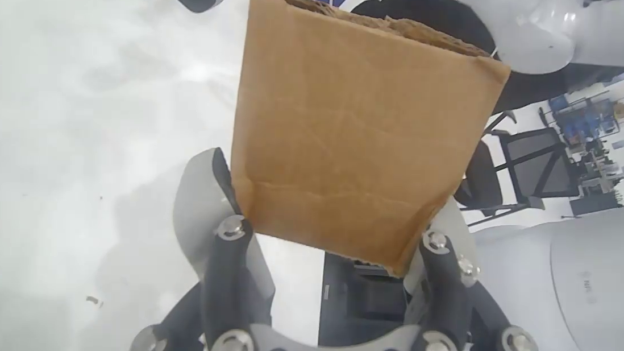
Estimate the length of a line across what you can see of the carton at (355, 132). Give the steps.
True span: about 7.7 cm
Edge pixels: (237, 95), (465, 168)
Span in pixels = sqrt((465 - 237)^2 + (168 - 95)^2) = 239 px
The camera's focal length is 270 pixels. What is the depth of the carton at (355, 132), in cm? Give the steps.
Distance from the camera = focal length * true span / span in pixels = 270 * 7.7 / 239 = 8.7 cm
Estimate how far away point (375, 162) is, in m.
0.089
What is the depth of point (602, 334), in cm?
31.0
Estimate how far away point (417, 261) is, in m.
0.090
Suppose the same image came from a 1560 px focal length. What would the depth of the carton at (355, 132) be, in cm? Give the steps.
Distance from the camera = focal length * true span / span in pixels = 1560 * 7.7 / 239 = 50.3 cm
